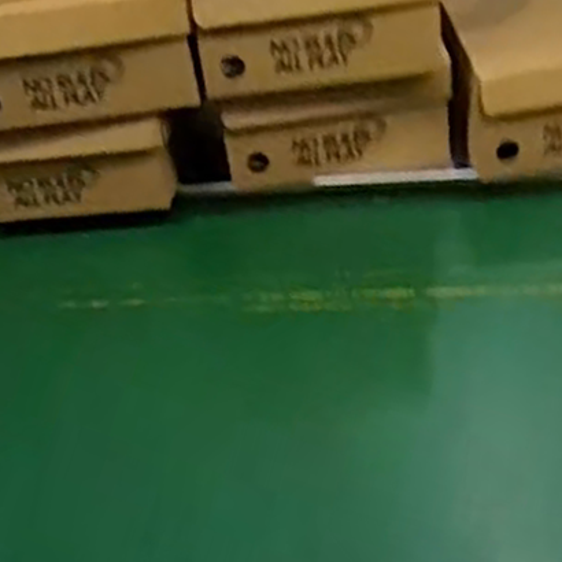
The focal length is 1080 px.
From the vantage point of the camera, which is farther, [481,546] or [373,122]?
[373,122]

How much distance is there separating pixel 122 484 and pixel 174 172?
1.396ft

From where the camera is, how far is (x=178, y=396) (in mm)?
896

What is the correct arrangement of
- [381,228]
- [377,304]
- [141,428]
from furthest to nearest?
[381,228] > [377,304] > [141,428]

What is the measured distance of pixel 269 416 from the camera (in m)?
0.881

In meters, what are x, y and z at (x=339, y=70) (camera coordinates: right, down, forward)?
(0.058, -0.208, 1.066)

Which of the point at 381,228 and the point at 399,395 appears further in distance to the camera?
the point at 381,228

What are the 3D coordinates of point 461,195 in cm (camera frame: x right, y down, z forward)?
(19.3, -9.2, 114.4)

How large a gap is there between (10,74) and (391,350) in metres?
0.447

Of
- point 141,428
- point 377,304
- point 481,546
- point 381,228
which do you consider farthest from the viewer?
point 381,228

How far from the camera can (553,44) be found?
1090mm

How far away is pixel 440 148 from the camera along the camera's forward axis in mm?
1139

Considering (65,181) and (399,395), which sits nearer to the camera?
(399,395)

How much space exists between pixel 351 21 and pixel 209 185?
239mm

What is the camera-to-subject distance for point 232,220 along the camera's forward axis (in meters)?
1.168

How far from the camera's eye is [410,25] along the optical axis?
1.044m

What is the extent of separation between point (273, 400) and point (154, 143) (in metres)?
0.348

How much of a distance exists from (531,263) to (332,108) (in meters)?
0.259

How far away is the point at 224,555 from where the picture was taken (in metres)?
0.767

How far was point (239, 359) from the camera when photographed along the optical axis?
3.076 feet

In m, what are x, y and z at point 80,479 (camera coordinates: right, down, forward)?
(-0.151, 0.149, 0.815)

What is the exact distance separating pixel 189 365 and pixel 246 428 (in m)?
0.095

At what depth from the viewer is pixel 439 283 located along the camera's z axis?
1.007 m
